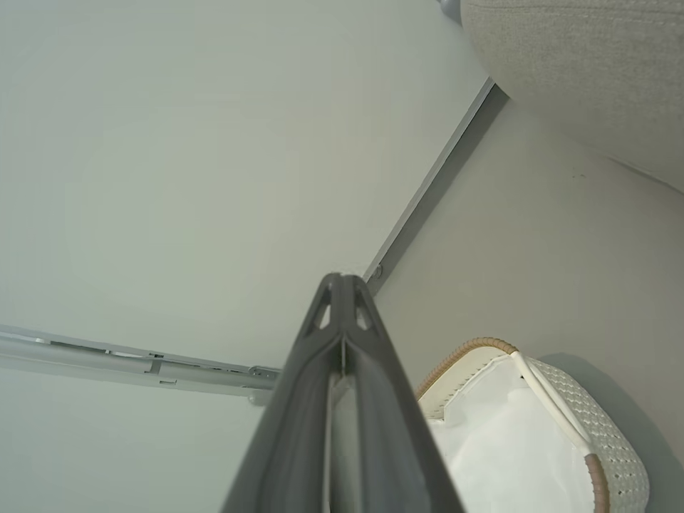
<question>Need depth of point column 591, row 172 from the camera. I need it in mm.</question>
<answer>About 554 millimeters</answer>
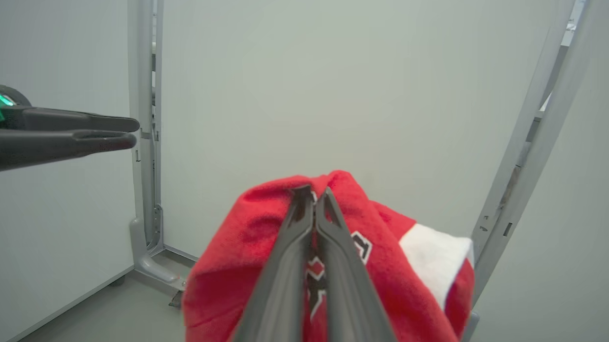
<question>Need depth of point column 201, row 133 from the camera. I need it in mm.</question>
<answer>About 798 millimeters</answer>
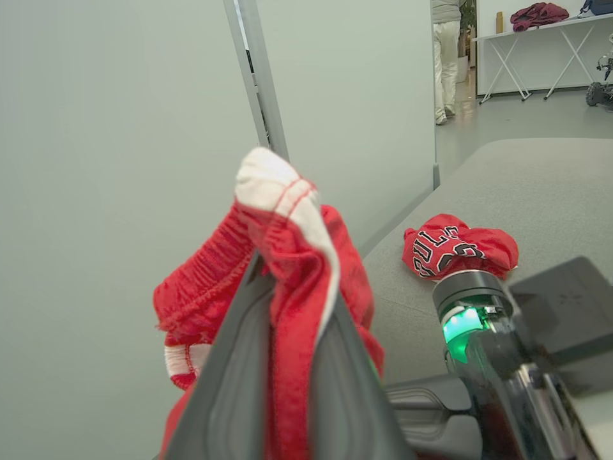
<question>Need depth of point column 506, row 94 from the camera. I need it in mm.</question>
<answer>About 3382 millimeters</answer>
